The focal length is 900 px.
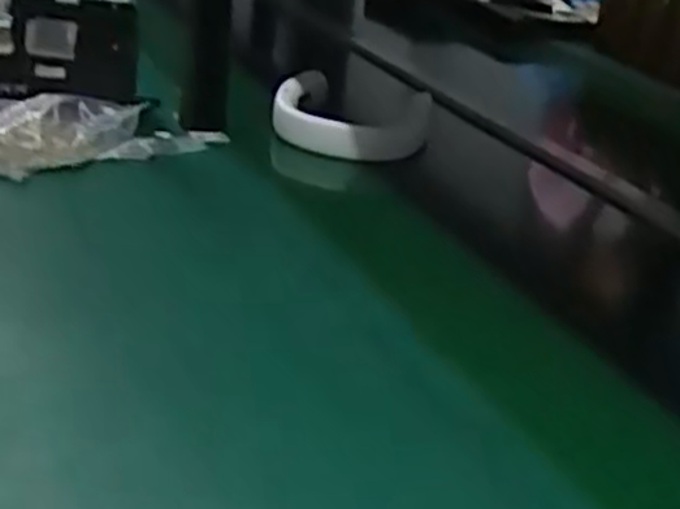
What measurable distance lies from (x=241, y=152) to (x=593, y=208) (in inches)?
56.67

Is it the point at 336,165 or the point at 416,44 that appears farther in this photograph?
the point at 416,44

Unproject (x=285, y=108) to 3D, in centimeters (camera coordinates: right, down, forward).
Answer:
(-6.3, -17.0, 104.1)

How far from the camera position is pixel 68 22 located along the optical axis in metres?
0.937

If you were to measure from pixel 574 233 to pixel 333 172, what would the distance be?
141.7 cm

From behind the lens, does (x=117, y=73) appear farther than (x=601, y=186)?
No

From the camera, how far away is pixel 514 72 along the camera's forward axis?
189.5 cm

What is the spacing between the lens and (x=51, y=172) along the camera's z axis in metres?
0.882

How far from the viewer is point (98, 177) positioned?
903mm

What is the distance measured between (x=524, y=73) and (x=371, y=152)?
0.895 meters

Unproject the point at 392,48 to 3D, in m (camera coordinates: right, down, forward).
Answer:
(0.113, -0.446, 1.936)

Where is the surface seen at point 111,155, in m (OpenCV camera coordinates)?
(-0.236, -0.103, 0.931)

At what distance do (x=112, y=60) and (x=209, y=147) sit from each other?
0.137m

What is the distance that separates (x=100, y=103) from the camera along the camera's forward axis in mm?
933

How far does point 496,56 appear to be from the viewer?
1.836 meters

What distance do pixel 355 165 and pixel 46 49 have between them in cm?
36.2

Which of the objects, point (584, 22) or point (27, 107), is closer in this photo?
point (27, 107)

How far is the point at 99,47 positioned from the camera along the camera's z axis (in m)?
0.955

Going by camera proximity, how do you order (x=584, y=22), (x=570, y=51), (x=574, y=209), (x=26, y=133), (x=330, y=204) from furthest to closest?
(x=574, y=209)
(x=584, y=22)
(x=570, y=51)
(x=330, y=204)
(x=26, y=133)

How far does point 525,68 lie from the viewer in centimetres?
186.6

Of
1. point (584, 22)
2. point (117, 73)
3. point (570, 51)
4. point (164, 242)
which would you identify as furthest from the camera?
point (584, 22)

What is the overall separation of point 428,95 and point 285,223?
1.843 ft

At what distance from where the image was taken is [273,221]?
2.587 ft
